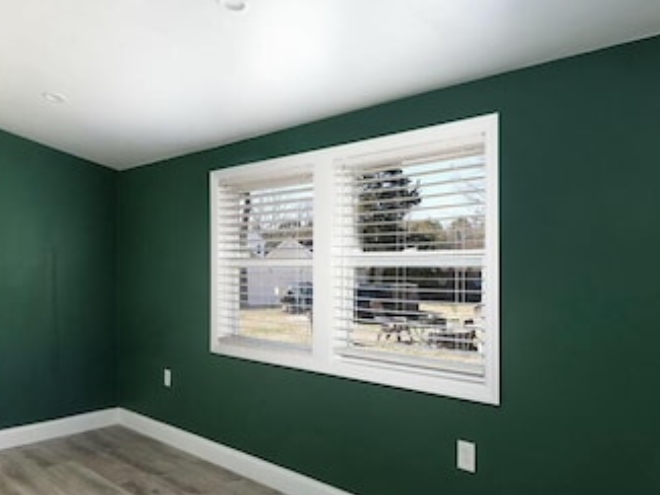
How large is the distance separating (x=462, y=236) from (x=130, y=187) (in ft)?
10.2

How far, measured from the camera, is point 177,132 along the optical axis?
373 centimetres

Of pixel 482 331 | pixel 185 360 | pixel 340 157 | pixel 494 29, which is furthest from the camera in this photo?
pixel 185 360

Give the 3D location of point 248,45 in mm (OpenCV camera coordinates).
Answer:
(-367, -891, 2481)

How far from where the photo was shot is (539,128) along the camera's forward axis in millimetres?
2431

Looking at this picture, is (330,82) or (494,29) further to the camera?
(330,82)

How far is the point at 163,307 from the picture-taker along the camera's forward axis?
170 inches

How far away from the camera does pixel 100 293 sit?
15.3ft

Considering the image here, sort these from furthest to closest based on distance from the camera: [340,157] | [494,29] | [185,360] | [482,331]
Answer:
[185,360], [340,157], [482,331], [494,29]

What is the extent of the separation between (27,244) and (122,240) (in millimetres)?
786

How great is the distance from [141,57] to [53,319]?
8.40ft

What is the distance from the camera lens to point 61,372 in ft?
14.3

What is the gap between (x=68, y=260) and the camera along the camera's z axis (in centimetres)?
444

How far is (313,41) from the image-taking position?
2398 millimetres

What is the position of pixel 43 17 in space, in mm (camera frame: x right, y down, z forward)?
(-1268, -1014, 2422)

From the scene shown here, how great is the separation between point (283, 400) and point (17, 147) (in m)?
2.83

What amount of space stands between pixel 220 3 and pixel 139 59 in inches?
29.7

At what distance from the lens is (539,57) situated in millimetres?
2384

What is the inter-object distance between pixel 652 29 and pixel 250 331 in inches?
110

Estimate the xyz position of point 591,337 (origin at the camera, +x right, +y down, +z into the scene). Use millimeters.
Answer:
(1028, 361, 2262)

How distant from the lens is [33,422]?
13.6 ft

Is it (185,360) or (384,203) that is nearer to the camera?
(384,203)

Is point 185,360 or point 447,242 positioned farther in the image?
point 185,360
